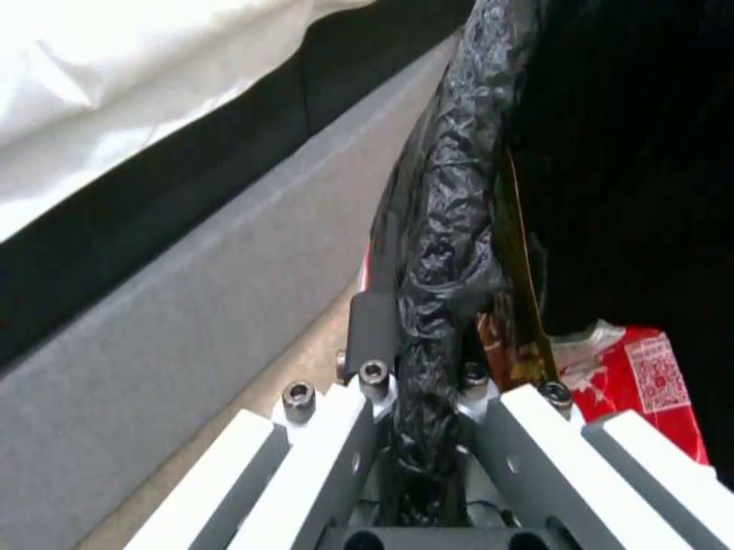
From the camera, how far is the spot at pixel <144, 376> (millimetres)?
roughly 362 mm
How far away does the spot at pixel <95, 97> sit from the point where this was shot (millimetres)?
roughly 234 mm
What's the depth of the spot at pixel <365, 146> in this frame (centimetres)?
roughly 54.9 cm
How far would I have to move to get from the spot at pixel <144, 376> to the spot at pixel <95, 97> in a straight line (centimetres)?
roughly 20.9 cm
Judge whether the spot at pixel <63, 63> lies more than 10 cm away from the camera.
yes
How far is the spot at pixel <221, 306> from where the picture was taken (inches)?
roughly 16.0 in
